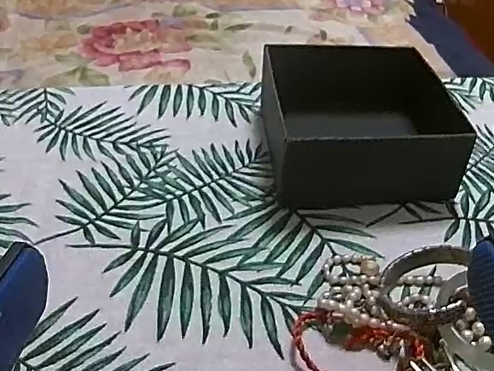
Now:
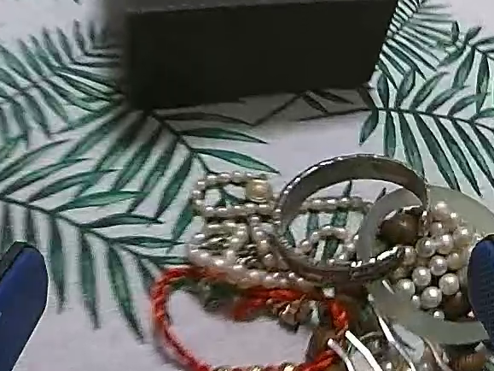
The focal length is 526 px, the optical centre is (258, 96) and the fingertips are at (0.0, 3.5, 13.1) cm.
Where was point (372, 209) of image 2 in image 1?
[448, 284]
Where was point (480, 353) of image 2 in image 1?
out of view
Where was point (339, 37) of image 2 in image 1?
[432, 165]
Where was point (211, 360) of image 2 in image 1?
out of view
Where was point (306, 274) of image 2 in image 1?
[398, 319]
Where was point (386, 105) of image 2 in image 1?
[465, 215]
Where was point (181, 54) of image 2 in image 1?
[318, 171]
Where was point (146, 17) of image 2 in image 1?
[298, 144]
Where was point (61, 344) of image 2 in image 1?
[225, 356]
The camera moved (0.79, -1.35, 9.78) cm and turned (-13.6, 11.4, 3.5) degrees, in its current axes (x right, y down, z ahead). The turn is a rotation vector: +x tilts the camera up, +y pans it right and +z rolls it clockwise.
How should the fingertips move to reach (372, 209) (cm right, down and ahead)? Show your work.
In image 1: (448, 284)
Lens distortion: too large to triangulate
Depth by eye ~ 20.2 cm
Right of the camera ~ 4.5 cm
Down from the camera ~ 4.5 cm
From the fingertips = (right, down, depth) - fingertips = (4.5, 4.5, 20.2) - (0.0, 3.5, 13.1) = (4.5, 1.0, 7.1) cm
Between the fingers? no
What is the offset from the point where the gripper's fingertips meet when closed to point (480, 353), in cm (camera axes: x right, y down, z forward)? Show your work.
In image 1: out of view, so can't triangulate
Depth by eye ~ 16.6 cm
Right of the camera ~ 8.2 cm
Down from the camera ~ 9.5 cm
From the fingertips = (right, down, depth) - fingertips = (8.2, 9.5, 16.6) - (0.0, 3.5, 13.1) = (8.2, 6.0, 3.5) cm
Between the fingers? no
